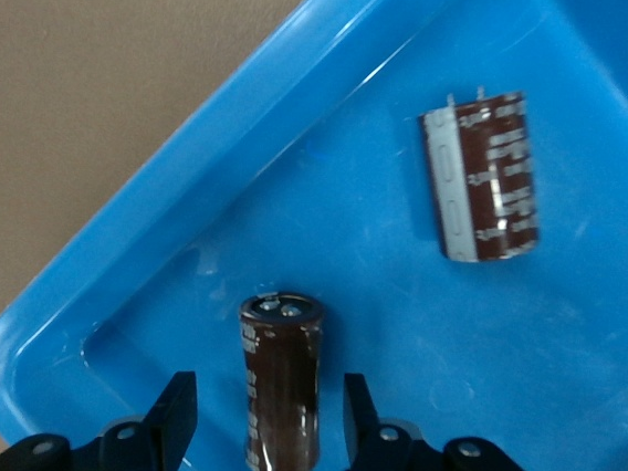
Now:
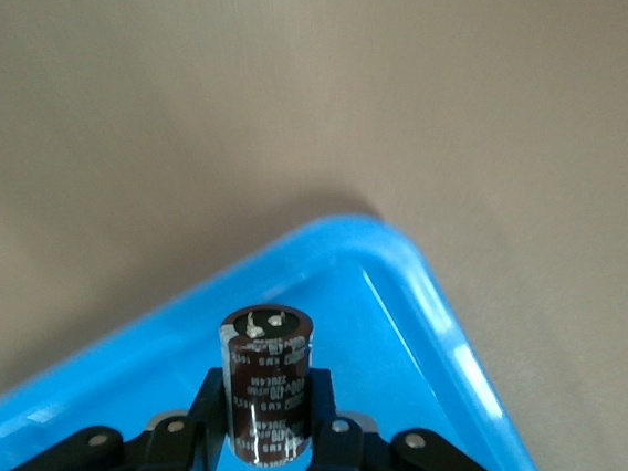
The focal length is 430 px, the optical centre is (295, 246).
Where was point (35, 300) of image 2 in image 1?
[68, 144]
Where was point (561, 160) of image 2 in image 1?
out of view
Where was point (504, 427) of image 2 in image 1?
out of view
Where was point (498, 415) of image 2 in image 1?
out of view
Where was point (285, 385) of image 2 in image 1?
moved
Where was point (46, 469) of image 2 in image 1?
on the gripper
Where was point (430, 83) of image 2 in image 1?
out of view
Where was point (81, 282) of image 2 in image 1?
[122, 103]
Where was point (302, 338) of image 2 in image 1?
moved
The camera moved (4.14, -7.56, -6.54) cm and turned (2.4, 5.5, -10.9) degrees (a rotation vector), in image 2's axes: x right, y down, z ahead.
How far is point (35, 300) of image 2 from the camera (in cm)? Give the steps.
In image 1: (68, 144)
Lens distortion: small
Corrected for the turn = (68, 144) rotated by (-2.4, -5.5, 10.9) degrees = (39, 111)
Shift in y = 111 - 300 = -189 px
Pixels from centre = 111 - 246 = -135 px
Depth = (focal length * move down - pixels from centre * move ahead) / shift = (430 * (-7.56) - (-135) * (-6.54)) / (-189) = (-3250.8 - 882.9) / (-189) = -4133.7 / (-189) = 21.9 cm
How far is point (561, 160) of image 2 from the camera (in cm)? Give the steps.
In image 1: out of view, so can't triangulate
Depth by eye: about 19.5 cm
